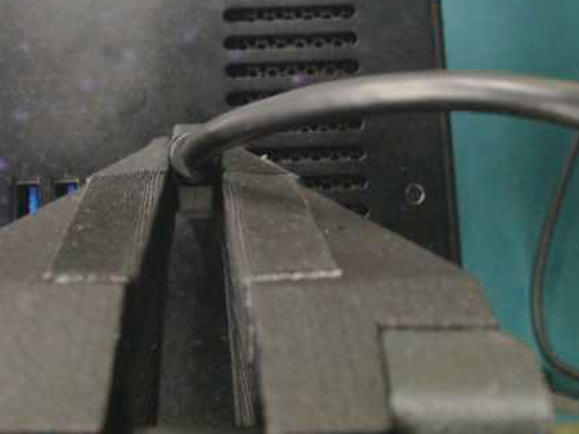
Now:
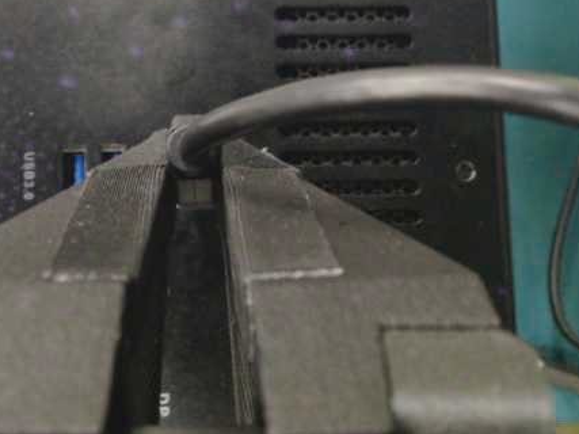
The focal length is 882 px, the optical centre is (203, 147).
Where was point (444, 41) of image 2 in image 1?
[391, 65]
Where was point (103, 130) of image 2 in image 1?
[56, 163]
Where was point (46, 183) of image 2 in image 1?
[0, 216]
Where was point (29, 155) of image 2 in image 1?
out of view
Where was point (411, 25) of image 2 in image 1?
[358, 50]
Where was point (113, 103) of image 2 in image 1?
[65, 135]
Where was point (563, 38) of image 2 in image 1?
[541, 60]
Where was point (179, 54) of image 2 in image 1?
[130, 85]
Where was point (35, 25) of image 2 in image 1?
out of view
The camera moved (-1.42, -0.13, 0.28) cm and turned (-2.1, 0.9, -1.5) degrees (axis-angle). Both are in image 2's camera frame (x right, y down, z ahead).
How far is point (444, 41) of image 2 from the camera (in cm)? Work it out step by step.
Same point in image 1: (391, 65)
Lens distortion: small
With the camera's turn undone = (391, 65) rotated by (2.1, -0.9, 1.5) degrees = (380, 37)
Parallax in x = 380 - 444 = -64 px
Pixels from centre = 380 - 203 = 177 px
Depth = (focal length · move right - pixels from centre · move ahead) / parallax = (882 · (-1.42) - 177 · 0.28) / (-64) = (-1252.44 - 49.56) / (-64) = -1302 / (-64) = 20.3 cm
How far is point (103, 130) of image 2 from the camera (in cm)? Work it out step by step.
Same point in image 1: (56, 163)
Lens distortion: small
With the camera's turn undone = (56, 163) rotated by (2.1, -0.9, 1.5) degrees = (42, 127)
Parallax in x = 42 - 103 = -61 px
Pixels from centre = 42 - 203 = -161 px
Depth = (focal length · move right - pixels from centre · move ahead) / parallax = (882 · (-1.42) - (-161) · 0.28) / (-61) = (-1252.44 - (-45.08)) / (-61) = -1207.36 / (-61) = 19.8 cm
